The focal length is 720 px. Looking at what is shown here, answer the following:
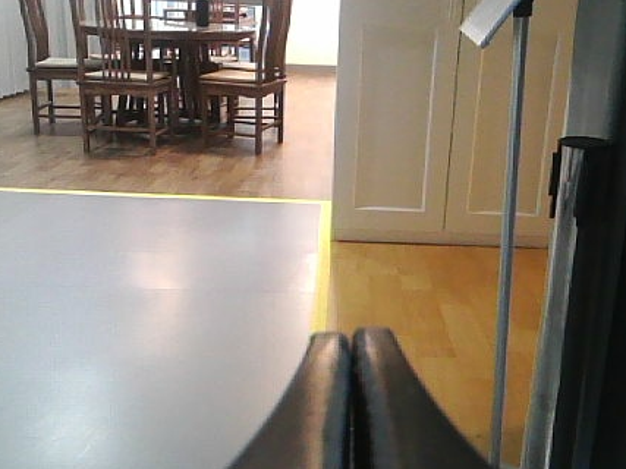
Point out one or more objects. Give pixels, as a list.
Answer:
- sign stand [512, 170]

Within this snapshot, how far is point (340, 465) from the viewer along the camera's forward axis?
0.271ft

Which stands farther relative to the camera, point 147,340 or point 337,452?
point 147,340

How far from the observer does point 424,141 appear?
111.44 inches

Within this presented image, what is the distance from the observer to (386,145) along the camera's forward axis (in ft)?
9.340

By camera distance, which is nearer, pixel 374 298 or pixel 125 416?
pixel 125 416

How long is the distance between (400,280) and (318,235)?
1.719 feet

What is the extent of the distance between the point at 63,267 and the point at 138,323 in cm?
57.0

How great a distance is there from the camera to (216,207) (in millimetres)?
3336

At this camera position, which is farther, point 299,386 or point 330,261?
point 330,261

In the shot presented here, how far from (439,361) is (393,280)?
552 mm

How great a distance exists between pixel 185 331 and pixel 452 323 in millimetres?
831

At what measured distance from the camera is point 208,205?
3361mm

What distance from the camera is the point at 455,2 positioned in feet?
8.663

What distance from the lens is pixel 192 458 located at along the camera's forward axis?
5.571 feet

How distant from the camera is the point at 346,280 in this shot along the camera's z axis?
2599 millimetres

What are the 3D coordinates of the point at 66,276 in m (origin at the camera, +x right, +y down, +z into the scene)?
(-0.862, 0.147, 2.624)

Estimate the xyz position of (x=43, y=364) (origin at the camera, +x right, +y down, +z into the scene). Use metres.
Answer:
(-0.737, 0.356, 2.066)
